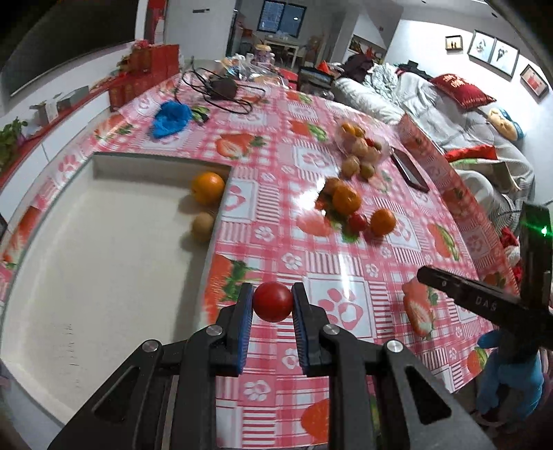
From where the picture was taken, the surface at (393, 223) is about 235 millimetres away.
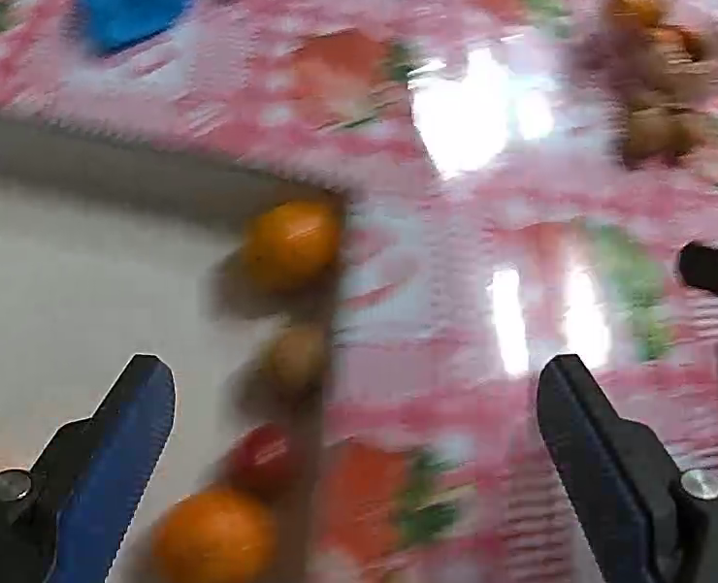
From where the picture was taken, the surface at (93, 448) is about 85 millimetres away.
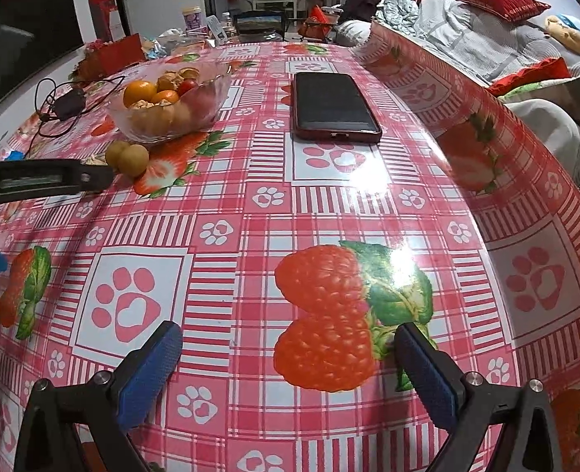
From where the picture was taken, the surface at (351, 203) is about 155 millimetres away.
